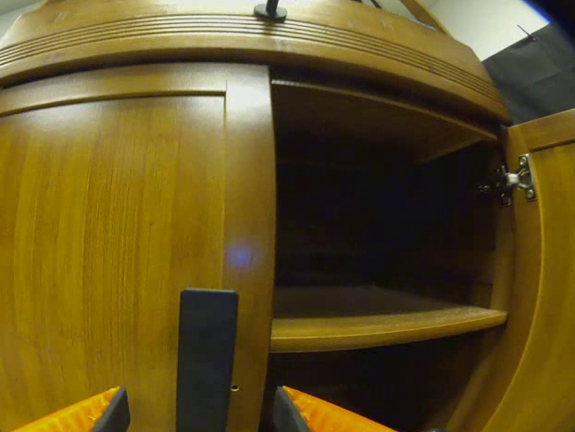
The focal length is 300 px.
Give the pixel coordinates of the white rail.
I'd need a view that shows the white rail, and this one doesn't.
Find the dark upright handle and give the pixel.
(x=206, y=377)
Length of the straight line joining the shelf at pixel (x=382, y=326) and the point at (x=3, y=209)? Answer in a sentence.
A straight line from the shelf at pixel (x=382, y=326) to the point at (x=3, y=209) would be 31.8 cm long.
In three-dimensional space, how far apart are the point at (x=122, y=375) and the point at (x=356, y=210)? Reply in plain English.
Straight-line distance, the point at (x=122, y=375) to the point at (x=356, y=210): 51.0 cm.
